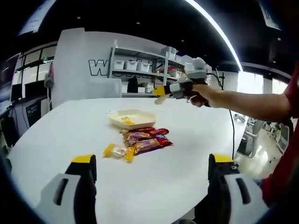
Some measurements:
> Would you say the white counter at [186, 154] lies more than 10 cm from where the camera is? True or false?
True.
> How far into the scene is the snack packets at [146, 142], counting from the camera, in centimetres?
26.5
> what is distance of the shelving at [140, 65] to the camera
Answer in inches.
89.0
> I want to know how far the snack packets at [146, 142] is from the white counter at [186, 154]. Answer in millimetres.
120
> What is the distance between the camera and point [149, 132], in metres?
0.335
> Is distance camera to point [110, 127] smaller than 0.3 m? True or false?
False.
